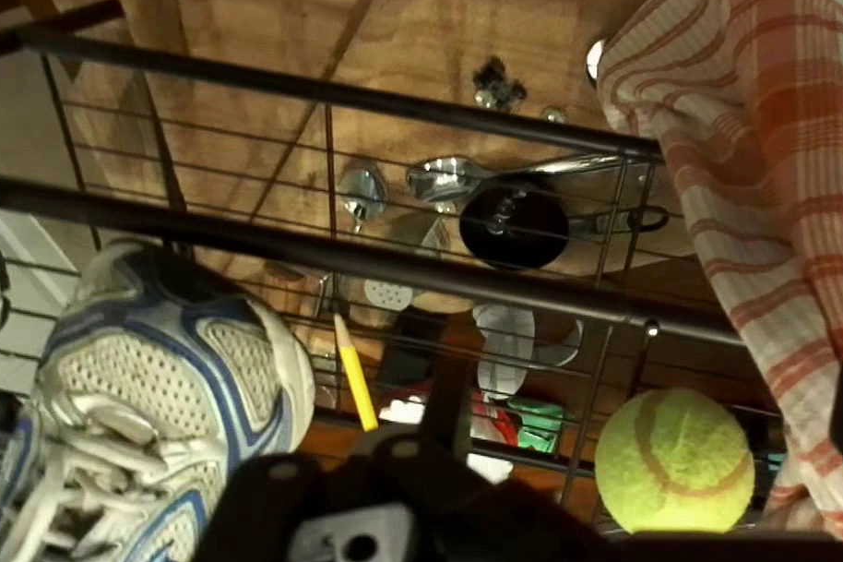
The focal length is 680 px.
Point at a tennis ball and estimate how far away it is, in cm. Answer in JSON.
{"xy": [673, 460], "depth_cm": 25.2}
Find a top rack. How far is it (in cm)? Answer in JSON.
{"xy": [481, 281], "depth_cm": 27.1}
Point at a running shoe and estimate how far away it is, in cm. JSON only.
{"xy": [148, 372], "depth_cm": 25.2}
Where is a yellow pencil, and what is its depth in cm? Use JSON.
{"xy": [357, 380], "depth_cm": 31.3}
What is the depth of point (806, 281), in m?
0.257
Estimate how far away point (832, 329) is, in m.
0.242
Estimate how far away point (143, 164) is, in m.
0.603
